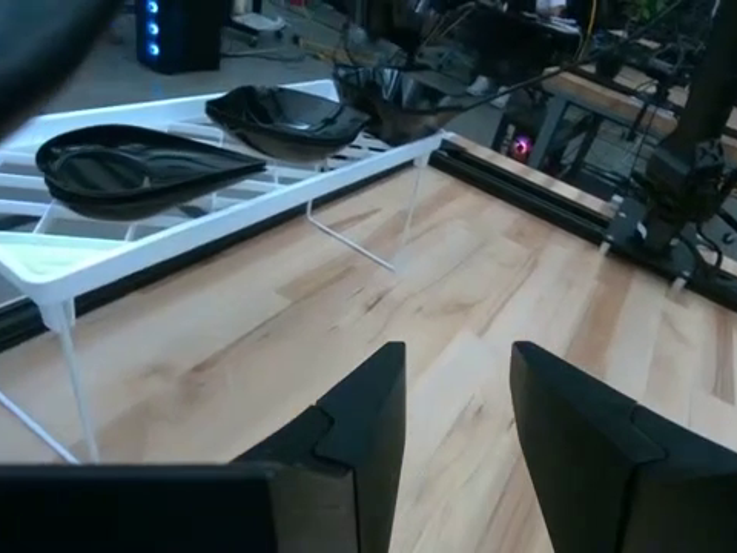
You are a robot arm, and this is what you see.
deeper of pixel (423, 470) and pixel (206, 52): Pixel (206, 52)
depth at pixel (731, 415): 43.6 centimetres
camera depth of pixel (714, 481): 4.2 centimetres
